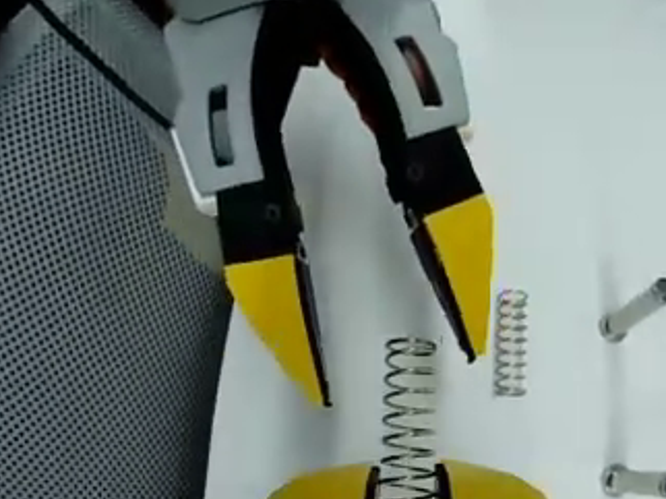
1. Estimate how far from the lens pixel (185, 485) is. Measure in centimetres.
22.7 centimetres
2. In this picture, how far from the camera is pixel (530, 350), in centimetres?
19.9 centimetres
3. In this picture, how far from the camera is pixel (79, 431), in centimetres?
17.7 centimetres
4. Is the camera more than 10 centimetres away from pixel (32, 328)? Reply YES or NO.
YES
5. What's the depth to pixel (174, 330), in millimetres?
236 millimetres
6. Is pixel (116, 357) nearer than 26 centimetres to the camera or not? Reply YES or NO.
YES
